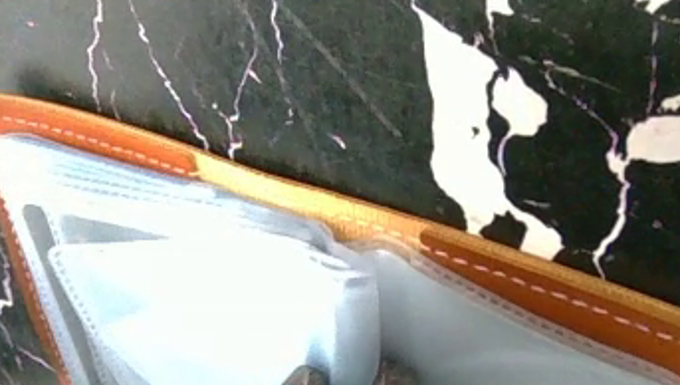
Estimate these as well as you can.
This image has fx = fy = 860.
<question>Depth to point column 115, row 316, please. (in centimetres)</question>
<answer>18.0 centimetres.</answer>
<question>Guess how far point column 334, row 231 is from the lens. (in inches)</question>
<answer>5.4 inches.</answer>
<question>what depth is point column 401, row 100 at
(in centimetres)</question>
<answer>11.9 centimetres.</answer>
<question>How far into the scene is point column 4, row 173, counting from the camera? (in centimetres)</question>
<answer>18.0 centimetres.</answer>
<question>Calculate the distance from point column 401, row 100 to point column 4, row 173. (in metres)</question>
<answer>0.098 metres.</answer>
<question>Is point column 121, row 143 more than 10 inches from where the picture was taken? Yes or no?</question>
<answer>No.</answer>
